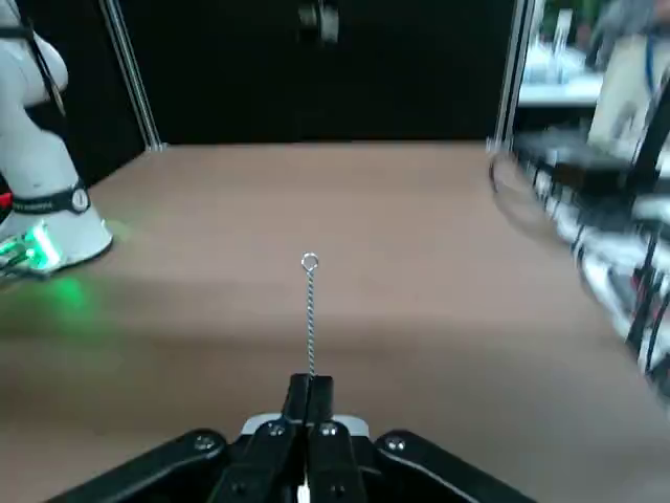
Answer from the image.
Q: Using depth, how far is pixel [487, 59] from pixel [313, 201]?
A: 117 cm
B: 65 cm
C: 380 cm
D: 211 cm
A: B
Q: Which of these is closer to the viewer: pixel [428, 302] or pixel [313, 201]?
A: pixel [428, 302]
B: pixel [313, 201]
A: A
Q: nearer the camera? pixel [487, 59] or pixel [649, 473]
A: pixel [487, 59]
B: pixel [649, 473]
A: B
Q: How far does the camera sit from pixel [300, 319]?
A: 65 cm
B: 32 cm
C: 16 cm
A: A
